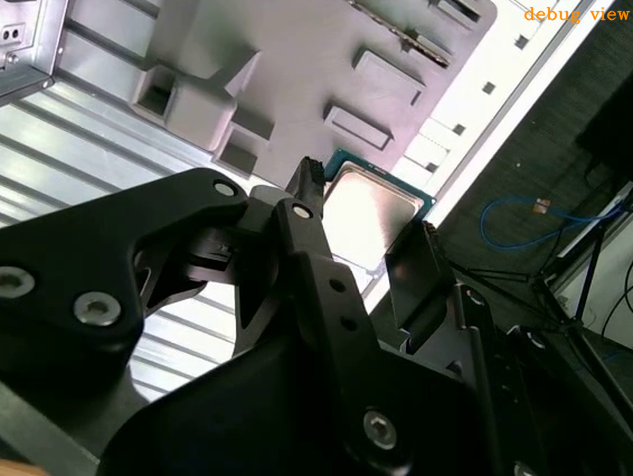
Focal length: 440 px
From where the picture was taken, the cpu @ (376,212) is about 6 inches away.
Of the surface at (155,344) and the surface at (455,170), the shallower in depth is the surface at (455,170).
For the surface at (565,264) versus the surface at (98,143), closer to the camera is the surface at (98,143).
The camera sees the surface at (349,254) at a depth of 6 inches.
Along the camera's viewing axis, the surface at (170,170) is 16 inches out.
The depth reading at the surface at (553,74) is 14 inches.
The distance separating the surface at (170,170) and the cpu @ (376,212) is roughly 12 inches.
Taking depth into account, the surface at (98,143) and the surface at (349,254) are 13 inches apart.
